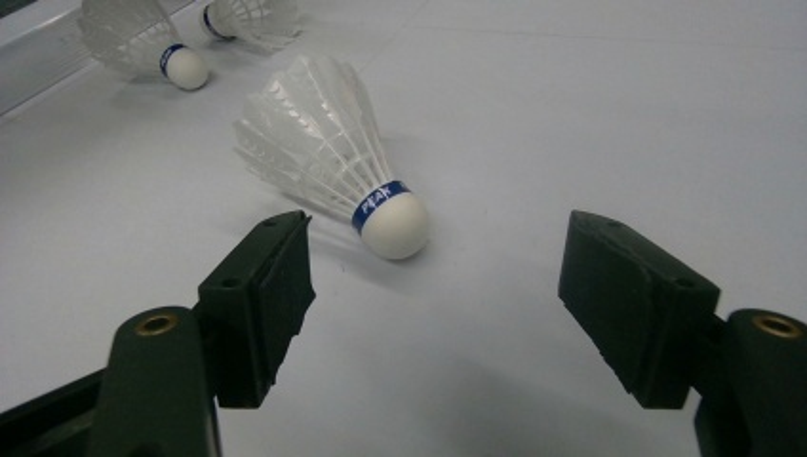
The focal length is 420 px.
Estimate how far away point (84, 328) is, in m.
0.16
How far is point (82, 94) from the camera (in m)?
0.31
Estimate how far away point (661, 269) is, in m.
0.07
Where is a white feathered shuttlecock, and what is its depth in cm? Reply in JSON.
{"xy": [130, 37], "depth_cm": 26.8}
